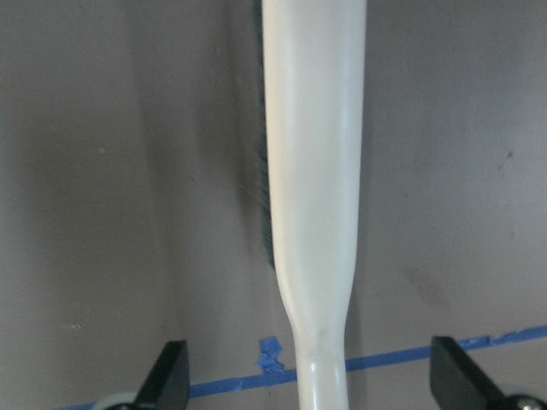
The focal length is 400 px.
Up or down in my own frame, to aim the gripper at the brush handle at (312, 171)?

up

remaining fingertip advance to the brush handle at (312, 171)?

roughly 0.7 cm

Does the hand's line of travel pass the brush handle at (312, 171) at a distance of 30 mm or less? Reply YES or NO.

NO

